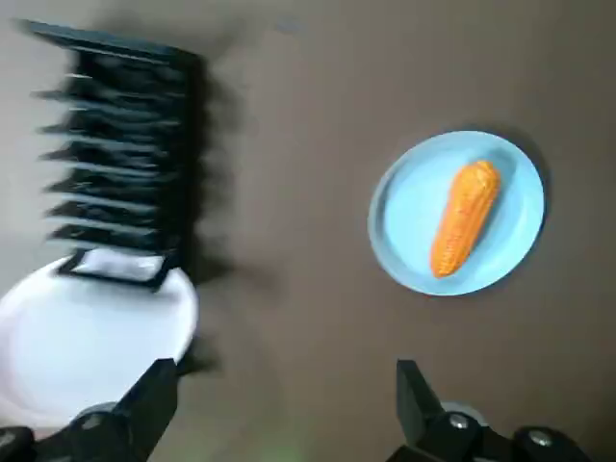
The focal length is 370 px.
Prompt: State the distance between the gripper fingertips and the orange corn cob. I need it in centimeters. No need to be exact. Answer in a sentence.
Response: The Euclidean distance from the gripper fingertips to the orange corn cob is 28 cm.

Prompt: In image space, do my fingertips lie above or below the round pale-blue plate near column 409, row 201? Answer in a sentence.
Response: In the camera image, the fingertips are below the round pale-blue plate near column 409, row 201.

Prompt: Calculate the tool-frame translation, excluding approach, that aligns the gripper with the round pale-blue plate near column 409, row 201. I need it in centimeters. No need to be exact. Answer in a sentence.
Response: To line the gripper up with the round pale-blue plate near column 409, row 201 in its own frame, it should move 12 cm right and 6 cm up.

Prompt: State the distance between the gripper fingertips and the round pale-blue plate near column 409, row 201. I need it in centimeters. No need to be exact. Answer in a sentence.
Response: The Euclidean distance from the gripper fingertips to the round pale-blue plate is 29 cm.

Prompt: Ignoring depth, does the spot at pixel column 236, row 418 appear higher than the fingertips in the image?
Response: No.

